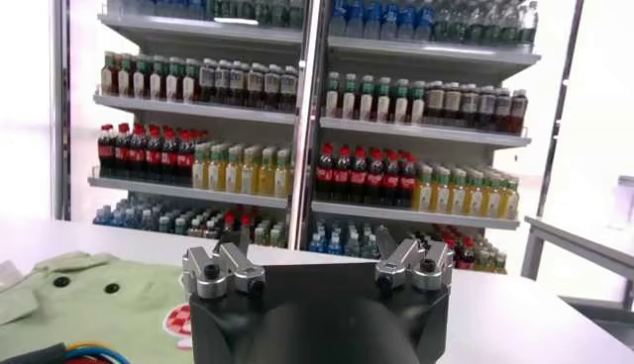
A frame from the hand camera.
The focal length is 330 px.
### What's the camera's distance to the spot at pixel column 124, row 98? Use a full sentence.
The spot at pixel column 124, row 98 has a depth from the camera of 4.6 feet.

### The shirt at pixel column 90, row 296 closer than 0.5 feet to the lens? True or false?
False.

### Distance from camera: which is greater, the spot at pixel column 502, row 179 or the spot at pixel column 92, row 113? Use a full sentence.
Of the spot at pixel column 502, row 179 and the spot at pixel column 92, row 113, the camera is farther from the spot at pixel column 92, row 113.

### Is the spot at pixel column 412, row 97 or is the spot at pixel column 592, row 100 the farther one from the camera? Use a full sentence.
Seen from the camera, of the spot at pixel column 412, row 97 and the spot at pixel column 592, row 100 the further one is the spot at pixel column 592, row 100.

